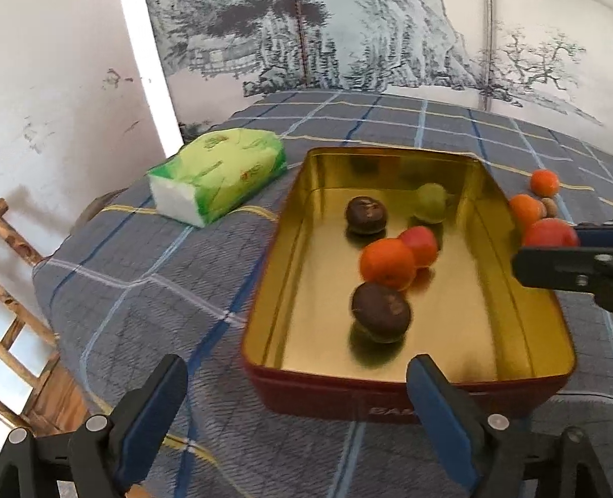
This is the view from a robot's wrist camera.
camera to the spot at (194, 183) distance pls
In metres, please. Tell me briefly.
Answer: It's roughly 0.268 m from the lens.
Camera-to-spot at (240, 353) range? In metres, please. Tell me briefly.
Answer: It's 0.132 m away.
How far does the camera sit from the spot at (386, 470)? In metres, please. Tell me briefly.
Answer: About 0.124 m.
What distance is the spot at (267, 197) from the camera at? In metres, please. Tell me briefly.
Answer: Depth: 0.304 m.
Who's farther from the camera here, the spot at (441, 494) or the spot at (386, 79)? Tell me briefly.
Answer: The more distant is the spot at (386, 79).
